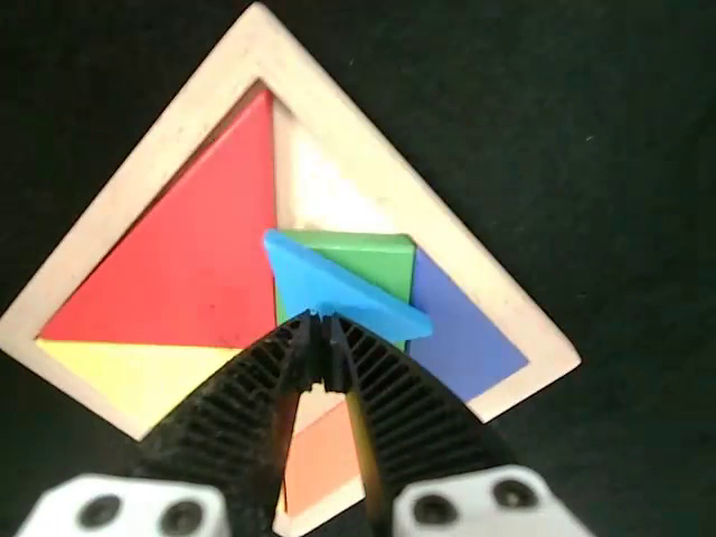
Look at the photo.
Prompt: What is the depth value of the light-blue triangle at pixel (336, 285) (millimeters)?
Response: 128 mm

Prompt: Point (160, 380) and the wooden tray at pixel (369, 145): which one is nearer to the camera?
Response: The wooden tray at pixel (369, 145)

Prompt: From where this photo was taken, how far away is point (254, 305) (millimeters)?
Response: 139 mm

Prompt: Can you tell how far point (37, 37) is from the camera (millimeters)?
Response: 114 mm

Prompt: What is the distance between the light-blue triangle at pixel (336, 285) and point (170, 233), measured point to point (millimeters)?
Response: 44 mm

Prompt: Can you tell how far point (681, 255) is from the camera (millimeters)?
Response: 136 mm

